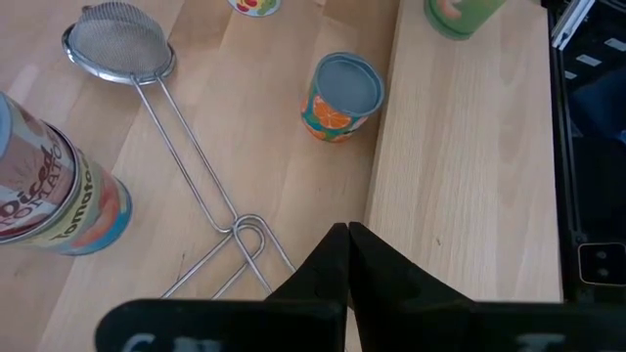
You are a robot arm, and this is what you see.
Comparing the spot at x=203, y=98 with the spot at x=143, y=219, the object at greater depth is the spot at x=203, y=98.
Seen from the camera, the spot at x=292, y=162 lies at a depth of 30.3 centimetres.
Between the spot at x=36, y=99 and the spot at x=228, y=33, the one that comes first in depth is the spot at x=36, y=99.
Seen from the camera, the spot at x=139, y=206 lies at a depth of 25.6 centimetres.
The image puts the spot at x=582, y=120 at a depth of 83.8 centimetres.
